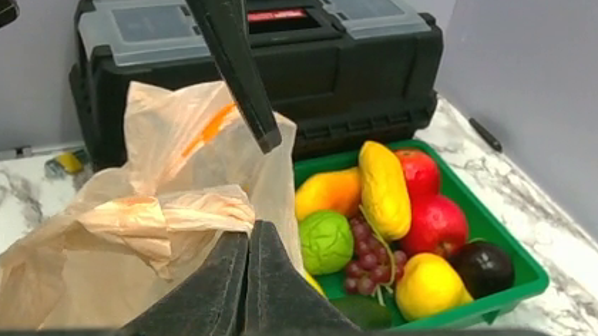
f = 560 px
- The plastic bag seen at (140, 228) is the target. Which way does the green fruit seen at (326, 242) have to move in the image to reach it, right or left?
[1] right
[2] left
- 2
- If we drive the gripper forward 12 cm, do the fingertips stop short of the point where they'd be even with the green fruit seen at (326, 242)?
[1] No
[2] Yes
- 2
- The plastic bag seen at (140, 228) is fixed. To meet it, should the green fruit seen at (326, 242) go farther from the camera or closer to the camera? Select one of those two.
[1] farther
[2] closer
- 2
